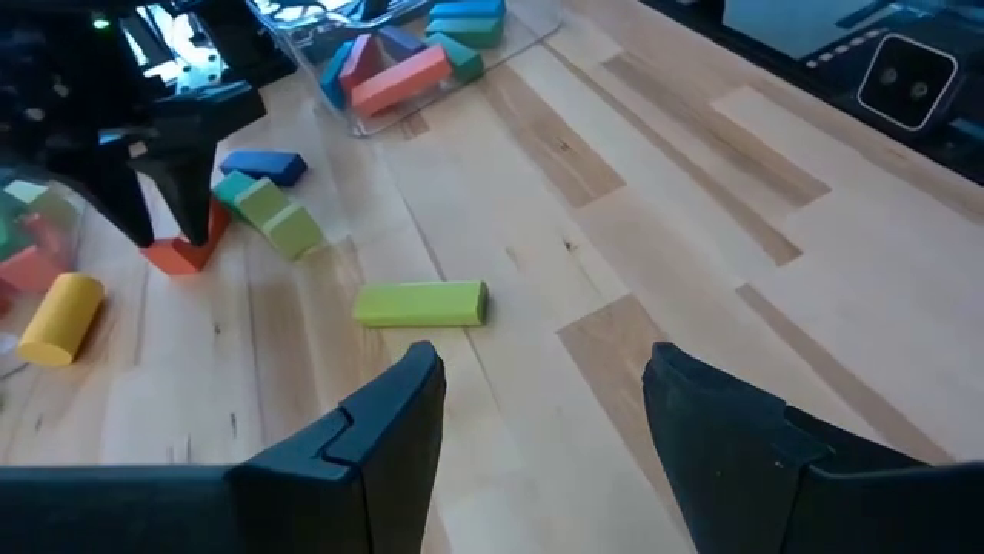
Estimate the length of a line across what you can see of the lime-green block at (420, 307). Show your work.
Real size ≈ 2.4 cm
Endpoints: (420, 284), (420, 325)
Apparent size = 325 − 284 = 41 px
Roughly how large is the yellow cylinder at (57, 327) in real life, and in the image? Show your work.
Real size ≈ 6.5 cm
Endpoints: (40, 364), (83, 274)
Apparent size = √((83 − 40)² + (364 − 274)²) = 100 px
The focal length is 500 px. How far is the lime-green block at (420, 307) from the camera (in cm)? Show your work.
Distance = focal length × real size ÷ apparent size = 500 × 2.4 ÷ 41 = 29.3 cm
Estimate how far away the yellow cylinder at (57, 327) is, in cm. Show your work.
Distance = focal length × real size ÷ apparent size = 500 × 6.5 ÷ 100 = 32.5 cm
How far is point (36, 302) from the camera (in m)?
0.384
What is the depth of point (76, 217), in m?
0.440
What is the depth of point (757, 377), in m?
0.224
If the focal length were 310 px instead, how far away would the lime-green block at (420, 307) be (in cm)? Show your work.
Distance = focal length × real size ÷ apparent size = 310 × 2.4 ÷ 41 = 18.1 cm
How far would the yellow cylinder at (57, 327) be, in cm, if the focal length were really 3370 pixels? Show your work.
Distance = focal length × real size ÷ apparent size = 3370 × 6.5 ÷ 100 = 219.1 cm
